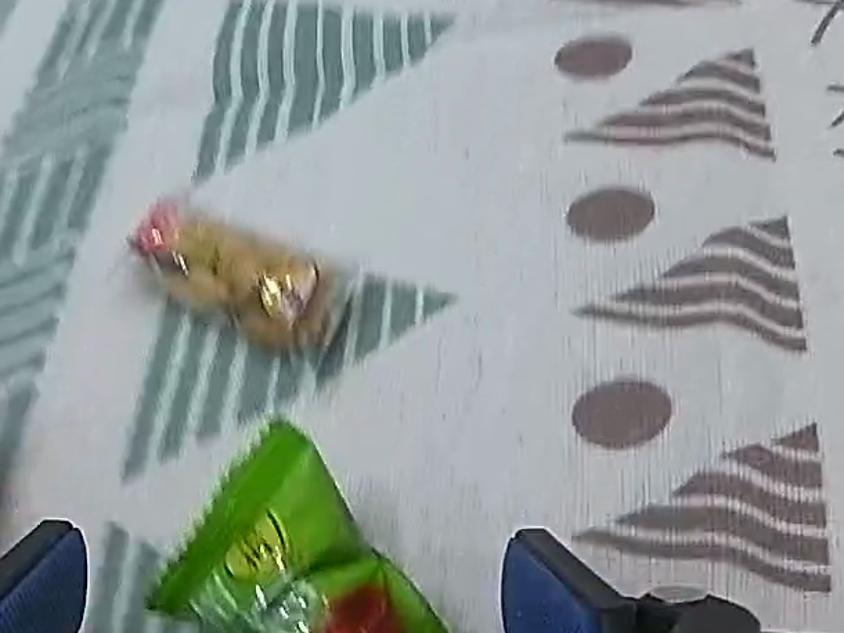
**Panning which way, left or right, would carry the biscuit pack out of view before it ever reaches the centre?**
right

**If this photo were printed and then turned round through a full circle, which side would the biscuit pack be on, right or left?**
left

